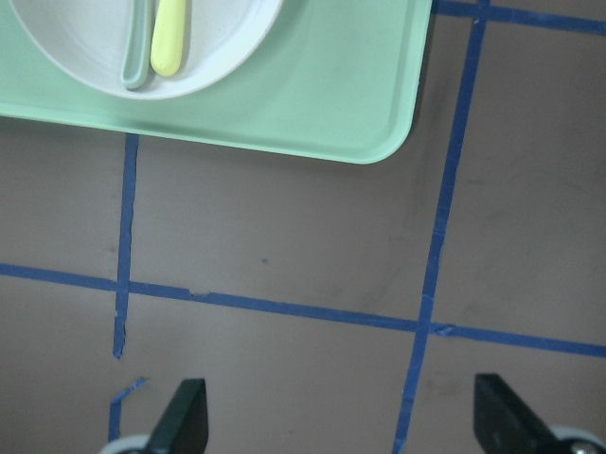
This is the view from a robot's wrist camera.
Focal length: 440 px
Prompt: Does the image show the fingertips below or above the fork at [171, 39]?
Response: Below

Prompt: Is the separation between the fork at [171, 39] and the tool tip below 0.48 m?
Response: Yes

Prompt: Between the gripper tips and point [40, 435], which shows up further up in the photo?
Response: The gripper tips

